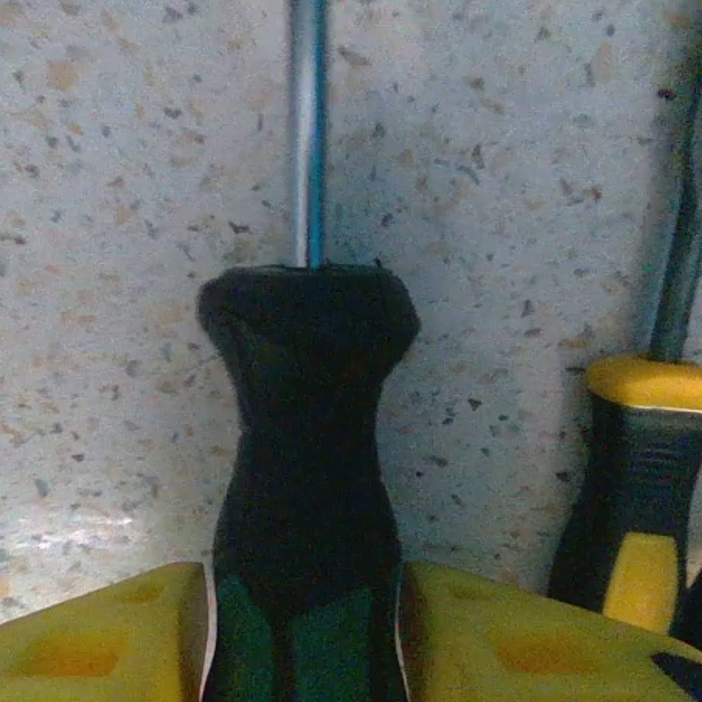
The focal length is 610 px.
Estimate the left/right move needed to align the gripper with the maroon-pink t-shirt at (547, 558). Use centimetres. Not in the image
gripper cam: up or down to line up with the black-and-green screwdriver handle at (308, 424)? Up
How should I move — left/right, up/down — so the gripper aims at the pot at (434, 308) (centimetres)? Not in this picture
